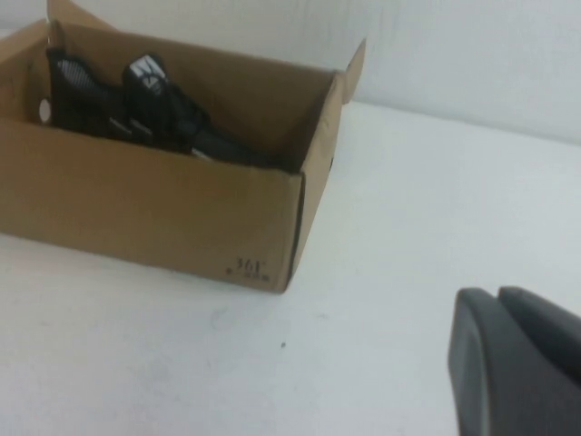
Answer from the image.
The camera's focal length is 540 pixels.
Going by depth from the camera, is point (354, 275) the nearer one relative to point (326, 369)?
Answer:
no
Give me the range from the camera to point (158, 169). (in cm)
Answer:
40.6 cm
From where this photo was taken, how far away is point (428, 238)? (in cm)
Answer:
55.3 cm
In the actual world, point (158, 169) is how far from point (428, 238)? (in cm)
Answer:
28.7 cm
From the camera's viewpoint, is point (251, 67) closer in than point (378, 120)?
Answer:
yes
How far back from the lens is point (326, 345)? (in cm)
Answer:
42.5 cm
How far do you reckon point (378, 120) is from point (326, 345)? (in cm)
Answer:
42.4 cm
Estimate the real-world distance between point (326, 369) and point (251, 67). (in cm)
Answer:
32.3 cm
